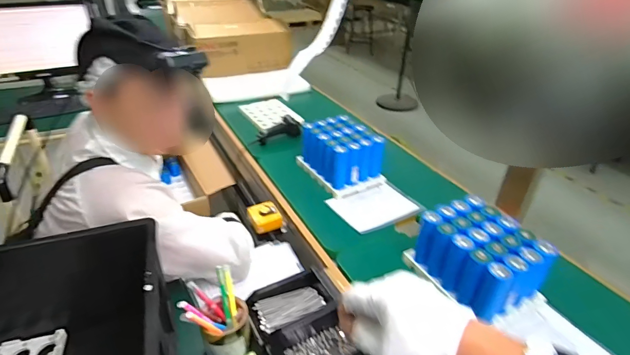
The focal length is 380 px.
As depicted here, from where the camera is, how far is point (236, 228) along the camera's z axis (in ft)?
3.013

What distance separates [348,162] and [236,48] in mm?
1127

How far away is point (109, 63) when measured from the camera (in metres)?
0.701

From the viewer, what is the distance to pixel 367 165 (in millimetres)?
1131

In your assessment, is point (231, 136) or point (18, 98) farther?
point (18, 98)

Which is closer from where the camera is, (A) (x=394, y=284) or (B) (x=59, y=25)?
(A) (x=394, y=284)

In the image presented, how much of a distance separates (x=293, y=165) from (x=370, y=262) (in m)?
0.501

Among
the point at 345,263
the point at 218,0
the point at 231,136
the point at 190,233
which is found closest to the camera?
the point at 190,233

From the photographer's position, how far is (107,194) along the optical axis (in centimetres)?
72.0

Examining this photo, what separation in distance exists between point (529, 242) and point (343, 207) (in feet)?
1.579

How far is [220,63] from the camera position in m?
1.958

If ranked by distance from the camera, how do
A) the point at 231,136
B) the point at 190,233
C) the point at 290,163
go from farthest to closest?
the point at 231,136, the point at 290,163, the point at 190,233

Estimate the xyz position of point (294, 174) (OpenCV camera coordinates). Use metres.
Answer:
(-0.066, -0.009, 1.228)

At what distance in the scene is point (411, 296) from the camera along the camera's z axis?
354 mm

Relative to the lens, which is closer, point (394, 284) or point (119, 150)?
point (394, 284)

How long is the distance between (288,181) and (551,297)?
2.470 ft

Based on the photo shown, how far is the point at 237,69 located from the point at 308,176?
1017mm

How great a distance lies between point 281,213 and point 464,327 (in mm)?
791

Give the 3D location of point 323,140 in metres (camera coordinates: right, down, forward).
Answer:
(0.025, -0.107, 1.090)

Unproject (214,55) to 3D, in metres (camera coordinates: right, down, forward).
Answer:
(-0.516, -0.621, 1.920)

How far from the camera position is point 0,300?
2.428 feet

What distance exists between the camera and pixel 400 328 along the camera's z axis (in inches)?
13.05

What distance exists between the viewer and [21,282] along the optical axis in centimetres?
76.2
